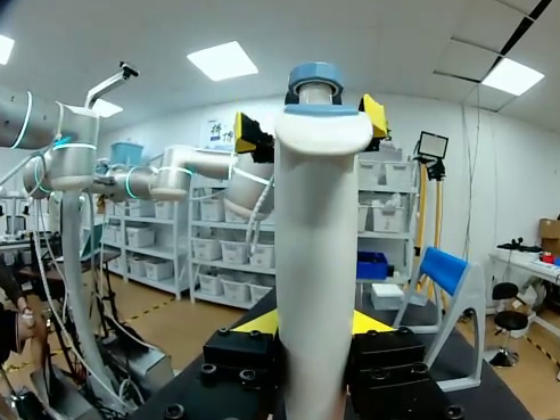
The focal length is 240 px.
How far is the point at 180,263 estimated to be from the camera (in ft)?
9.48

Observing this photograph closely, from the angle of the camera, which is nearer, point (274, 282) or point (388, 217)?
point (388, 217)

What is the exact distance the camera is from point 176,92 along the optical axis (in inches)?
109.86

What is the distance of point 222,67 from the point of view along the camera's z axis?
223.2cm

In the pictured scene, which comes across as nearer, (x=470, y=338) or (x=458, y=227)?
(x=470, y=338)

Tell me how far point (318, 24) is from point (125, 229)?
3.51 meters

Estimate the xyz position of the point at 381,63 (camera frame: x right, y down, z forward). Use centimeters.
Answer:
(94.9, -149.3, 191.6)

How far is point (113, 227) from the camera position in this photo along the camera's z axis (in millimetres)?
3165

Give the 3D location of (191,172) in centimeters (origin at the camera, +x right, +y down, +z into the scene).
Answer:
(-31.3, -13.3, 80.3)

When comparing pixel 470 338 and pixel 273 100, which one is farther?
pixel 273 100

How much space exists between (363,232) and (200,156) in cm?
162.9

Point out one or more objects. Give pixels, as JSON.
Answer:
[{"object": "pipette", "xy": [314, 263]}]

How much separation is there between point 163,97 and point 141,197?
284.5 cm

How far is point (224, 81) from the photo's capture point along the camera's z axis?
8.471 ft

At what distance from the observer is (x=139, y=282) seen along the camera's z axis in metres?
3.04

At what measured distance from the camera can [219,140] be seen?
122.81 inches

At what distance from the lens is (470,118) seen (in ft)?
7.08

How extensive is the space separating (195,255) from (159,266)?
30.54 inches
